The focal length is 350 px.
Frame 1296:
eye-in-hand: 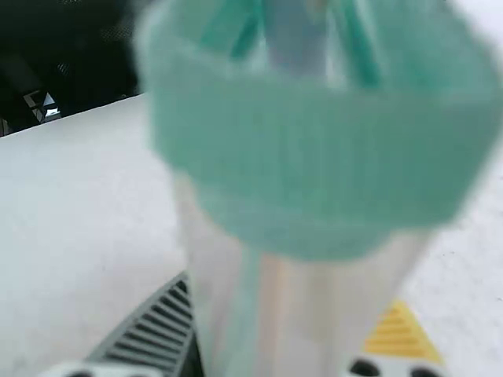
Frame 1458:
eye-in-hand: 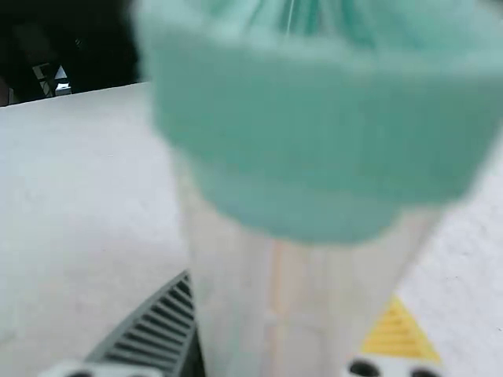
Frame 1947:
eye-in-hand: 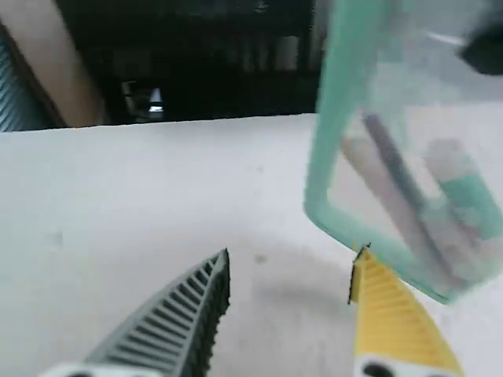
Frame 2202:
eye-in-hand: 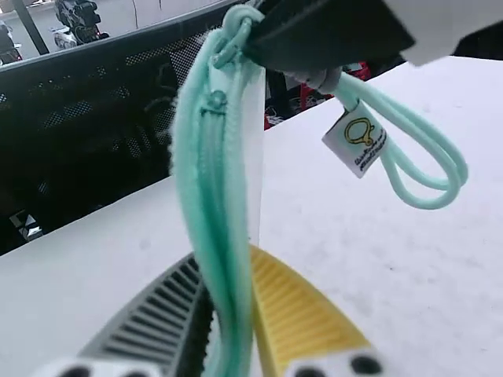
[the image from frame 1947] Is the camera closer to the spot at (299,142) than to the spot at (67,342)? no
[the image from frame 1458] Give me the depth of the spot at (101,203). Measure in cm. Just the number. 30.1
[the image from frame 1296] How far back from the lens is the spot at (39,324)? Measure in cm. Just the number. 24.5
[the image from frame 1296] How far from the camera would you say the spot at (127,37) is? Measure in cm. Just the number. 52.4
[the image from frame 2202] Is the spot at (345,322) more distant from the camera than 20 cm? no
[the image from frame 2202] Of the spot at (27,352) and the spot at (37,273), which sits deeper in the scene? spot at (37,273)
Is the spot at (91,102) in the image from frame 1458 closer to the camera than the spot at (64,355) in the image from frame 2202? no
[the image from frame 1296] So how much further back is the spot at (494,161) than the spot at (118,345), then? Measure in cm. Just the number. 23.7
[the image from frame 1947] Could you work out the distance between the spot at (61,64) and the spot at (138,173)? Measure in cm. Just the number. 89.1
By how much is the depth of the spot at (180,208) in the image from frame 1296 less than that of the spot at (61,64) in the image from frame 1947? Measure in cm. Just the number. 79.2
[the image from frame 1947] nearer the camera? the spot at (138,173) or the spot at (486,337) spot at (486,337)
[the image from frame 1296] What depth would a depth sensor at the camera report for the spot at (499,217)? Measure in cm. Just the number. 26.7
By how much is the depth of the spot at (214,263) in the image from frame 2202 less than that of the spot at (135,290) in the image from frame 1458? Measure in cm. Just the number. 13.0
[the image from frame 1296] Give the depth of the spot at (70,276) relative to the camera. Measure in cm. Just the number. 26.9
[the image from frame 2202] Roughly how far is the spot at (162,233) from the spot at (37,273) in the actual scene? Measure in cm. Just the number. 14.1
